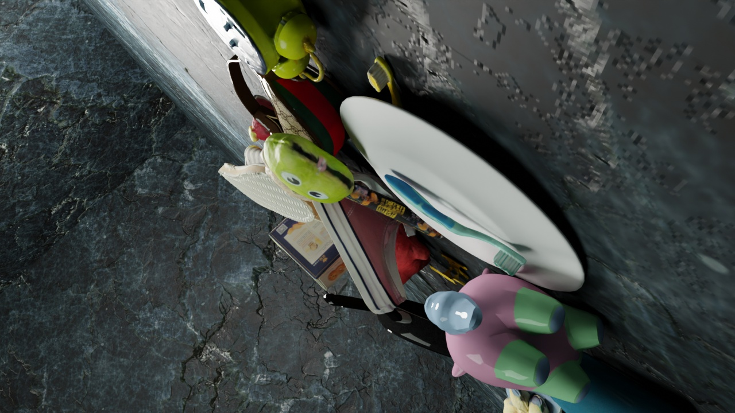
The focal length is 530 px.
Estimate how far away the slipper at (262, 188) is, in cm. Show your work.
Opposite edges: (246, 148), (312, 221)
Real size across the view ≈ 14.0 cm
Size in pixels = sqrt((312 - 246)^2 + (221 - 148)^2) = 98 px
Depth = focal length * real size / size in pixels = 530 * 14.0 / 98 = 75.7 cm
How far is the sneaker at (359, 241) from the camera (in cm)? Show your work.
Opposite edges: (353, 168), (382, 314)
Real size across the view ≈ 17.7 cm
Size in pixels = sqrt((382 - 353)^2 + (314 - 168)^2) = 149 px
Depth = focal length * real size / size in pixels = 530 * 17.7 / 149 = 63.0 cm
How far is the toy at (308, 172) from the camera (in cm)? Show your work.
Opposite edges: (264, 141), (348, 196)
Real size across the view ≈ 9.5 cm
Size in pixels = sqrt((348 - 264)^2 + (196 - 141)^2) = 100 px
Depth = focal length * real size / size in pixels = 530 * 9.5 / 100 = 50.4 cm
